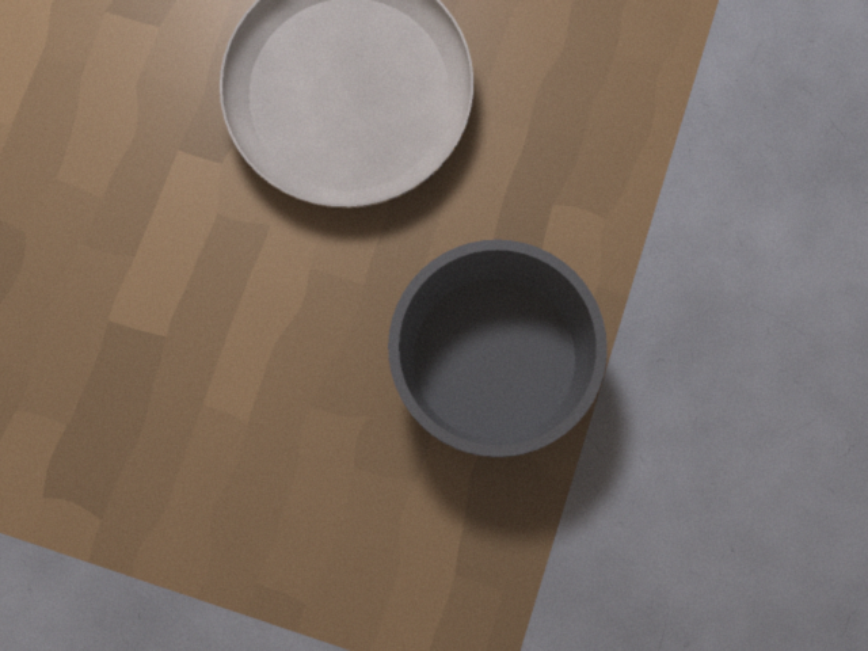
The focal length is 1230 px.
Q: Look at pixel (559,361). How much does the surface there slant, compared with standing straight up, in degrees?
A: About 90°.
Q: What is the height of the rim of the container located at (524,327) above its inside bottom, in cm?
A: About 3.7 cm.
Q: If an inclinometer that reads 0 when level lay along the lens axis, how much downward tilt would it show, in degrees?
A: About 81°.
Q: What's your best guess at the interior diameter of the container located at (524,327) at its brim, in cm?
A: About 7.9 cm.
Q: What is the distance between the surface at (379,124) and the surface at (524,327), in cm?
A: About 11.1 cm.
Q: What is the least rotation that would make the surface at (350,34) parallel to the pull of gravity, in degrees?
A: About 90°.
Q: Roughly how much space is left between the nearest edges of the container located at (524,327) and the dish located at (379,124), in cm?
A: About 3.7 cm.
